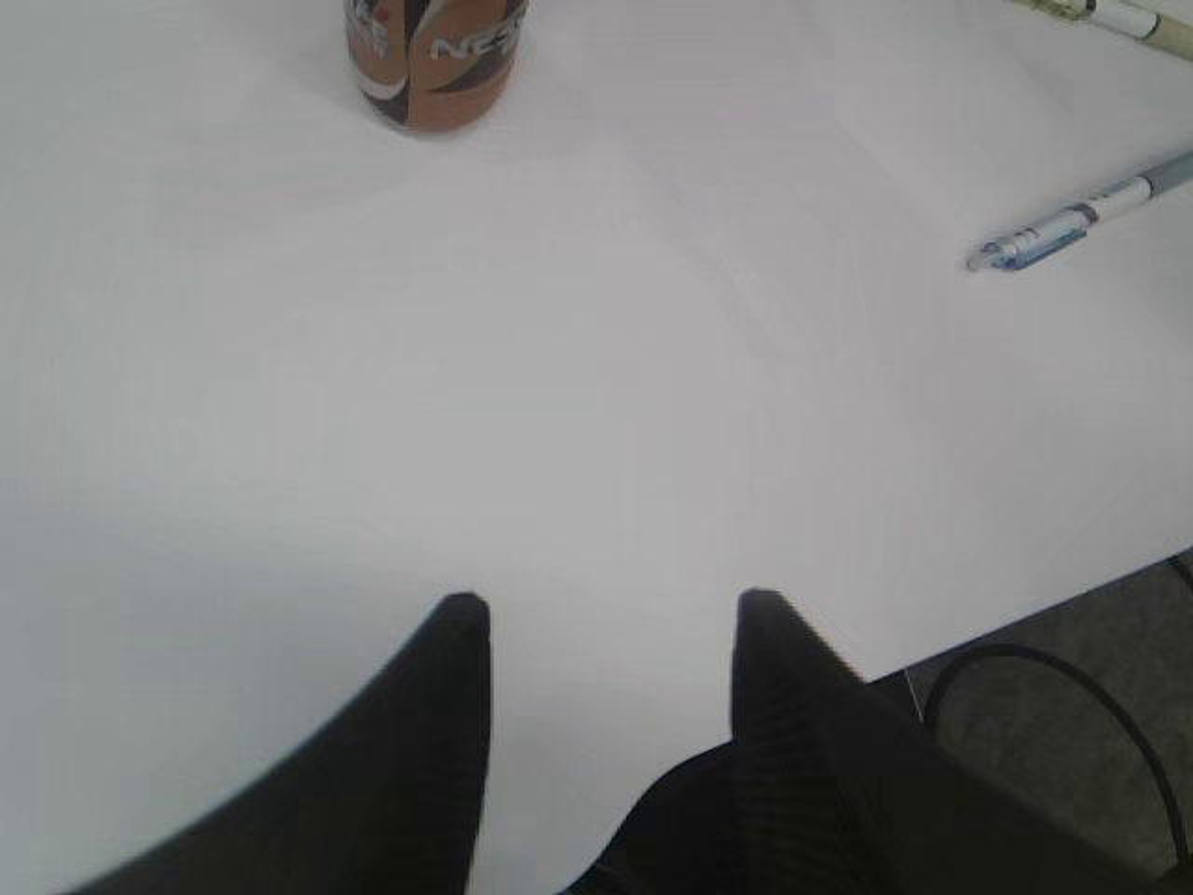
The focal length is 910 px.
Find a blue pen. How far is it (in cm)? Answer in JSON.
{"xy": [1082, 213], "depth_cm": 38.8}
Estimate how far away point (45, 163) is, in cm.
30.6
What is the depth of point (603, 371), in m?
0.339
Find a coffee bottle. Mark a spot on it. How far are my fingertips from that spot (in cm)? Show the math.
Where the fingertips would meet: pixel (615, 658), depth ≈ 12.0 cm
Coffee bottle: pixel (438, 60), depth ≈ 28.6 cm
Forward = object depth - fingertip depth = 28.6 - 12.0 = 16.6 cm
Right of the fingertips ≈ -5.2 cm
Down from the fingertips ≈ -14.2 cm
Straight-line distance = √(forward² + right² + down²) = √(16.6² + (-5.2)² + (-14.2)²) = 22.5 cm
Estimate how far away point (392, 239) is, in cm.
32.9
